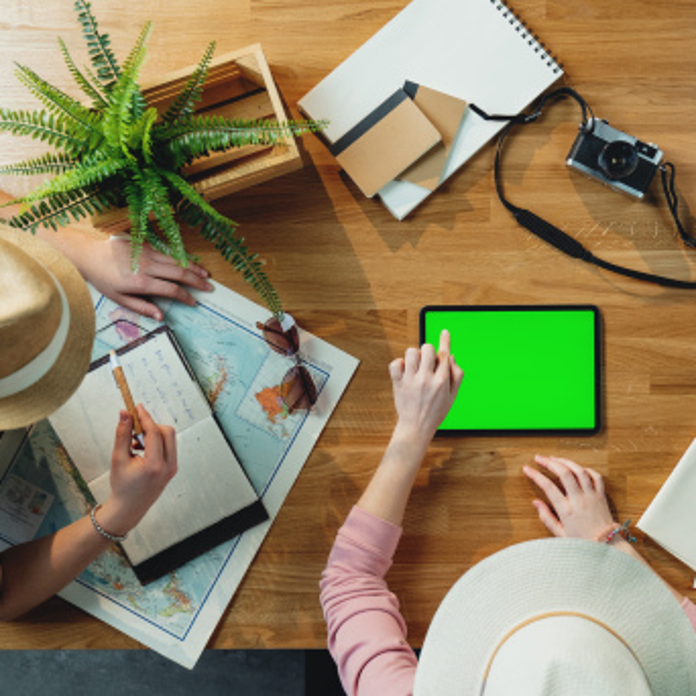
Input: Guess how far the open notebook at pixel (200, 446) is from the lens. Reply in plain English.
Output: Estimated at 1.37m.
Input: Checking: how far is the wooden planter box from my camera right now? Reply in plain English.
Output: The wooden planter box sits about 1.34m away.
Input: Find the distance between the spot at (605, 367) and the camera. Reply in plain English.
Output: It's 1.38m away.
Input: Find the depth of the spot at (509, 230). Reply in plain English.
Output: Roughly 1.38m.
